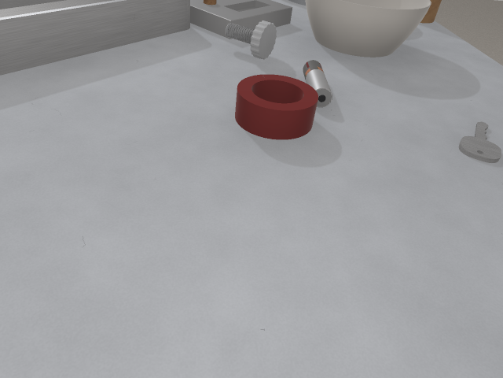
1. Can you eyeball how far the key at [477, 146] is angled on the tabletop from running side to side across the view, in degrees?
62 deg
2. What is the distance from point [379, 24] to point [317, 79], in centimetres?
10.0cm
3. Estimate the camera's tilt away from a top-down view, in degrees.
52 deg
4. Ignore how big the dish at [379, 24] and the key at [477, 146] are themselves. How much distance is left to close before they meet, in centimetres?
11.2cm
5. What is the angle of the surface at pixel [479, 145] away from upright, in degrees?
90 deg
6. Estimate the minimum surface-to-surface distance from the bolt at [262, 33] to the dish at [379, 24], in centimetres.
4.7cm
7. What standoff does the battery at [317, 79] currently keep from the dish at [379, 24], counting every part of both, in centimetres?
6.0cm
